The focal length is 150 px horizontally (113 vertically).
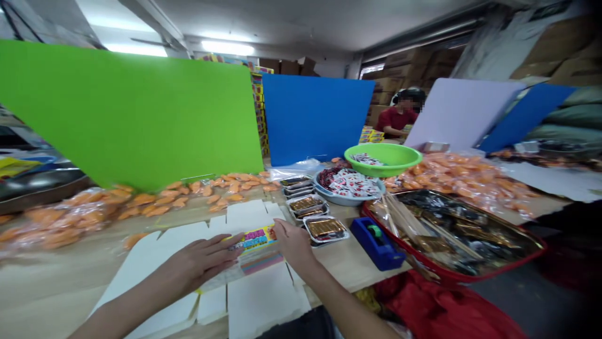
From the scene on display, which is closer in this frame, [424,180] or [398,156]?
[424,180]

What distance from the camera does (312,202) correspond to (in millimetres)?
518

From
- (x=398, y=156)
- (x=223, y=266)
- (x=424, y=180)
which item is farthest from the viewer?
(x=398, y=156)

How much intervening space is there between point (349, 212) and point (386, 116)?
5.706 ft

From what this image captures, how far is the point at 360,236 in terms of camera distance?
436 mm

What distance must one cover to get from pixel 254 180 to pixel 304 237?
51.9 centimetres

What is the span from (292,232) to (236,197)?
1.354ft

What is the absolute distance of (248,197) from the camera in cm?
64.0

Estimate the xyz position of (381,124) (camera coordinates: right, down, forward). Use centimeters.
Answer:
(111.1, -75.2, 188.4)

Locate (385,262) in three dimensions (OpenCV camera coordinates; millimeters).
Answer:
(223, 302, 358)

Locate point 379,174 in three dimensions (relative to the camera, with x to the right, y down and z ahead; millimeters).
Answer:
(379, 31, 656)

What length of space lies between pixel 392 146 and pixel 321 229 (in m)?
0.692

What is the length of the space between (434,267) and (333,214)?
11.45 inches

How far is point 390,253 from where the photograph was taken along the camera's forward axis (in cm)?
35.4

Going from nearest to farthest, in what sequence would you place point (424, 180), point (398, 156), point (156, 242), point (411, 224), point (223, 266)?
point (223, 266) < point (156, 242) < point (411, 224) < point (424, 180) < point (398, 156)

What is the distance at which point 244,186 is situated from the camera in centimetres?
69.2

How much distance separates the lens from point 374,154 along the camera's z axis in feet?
2.676

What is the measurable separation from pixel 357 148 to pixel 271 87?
568 millimetres

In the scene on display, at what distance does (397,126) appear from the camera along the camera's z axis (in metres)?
1.931

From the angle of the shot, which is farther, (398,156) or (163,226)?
(398,156)

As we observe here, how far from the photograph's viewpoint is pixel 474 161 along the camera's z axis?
28.73 inches

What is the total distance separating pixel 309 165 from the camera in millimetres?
955
